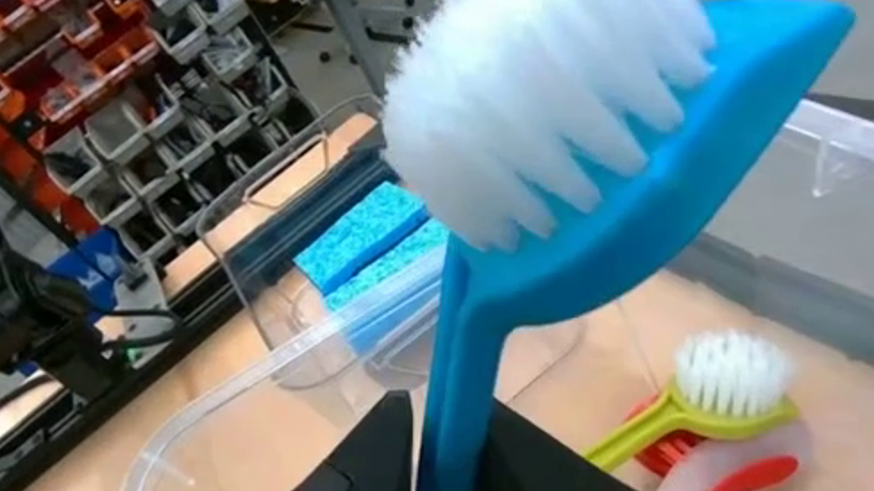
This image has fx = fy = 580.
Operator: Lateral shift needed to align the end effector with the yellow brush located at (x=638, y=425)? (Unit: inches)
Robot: right: 3.9
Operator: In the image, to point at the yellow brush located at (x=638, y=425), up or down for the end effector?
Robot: down
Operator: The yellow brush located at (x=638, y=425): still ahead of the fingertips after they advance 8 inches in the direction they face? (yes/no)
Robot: no
